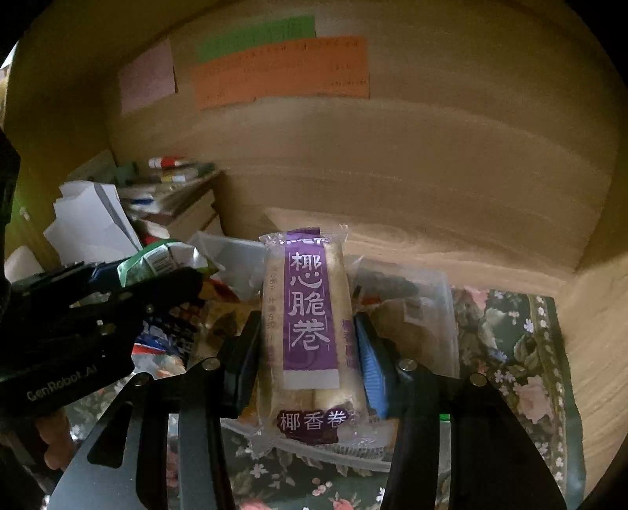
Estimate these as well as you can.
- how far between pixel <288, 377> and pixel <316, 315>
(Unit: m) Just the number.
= 0.03
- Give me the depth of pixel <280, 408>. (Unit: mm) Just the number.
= 81
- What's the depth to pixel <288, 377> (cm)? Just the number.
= 9
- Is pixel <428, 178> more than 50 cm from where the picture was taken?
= No.
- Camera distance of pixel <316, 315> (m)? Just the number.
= 0.11
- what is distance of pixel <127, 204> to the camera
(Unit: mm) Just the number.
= 223
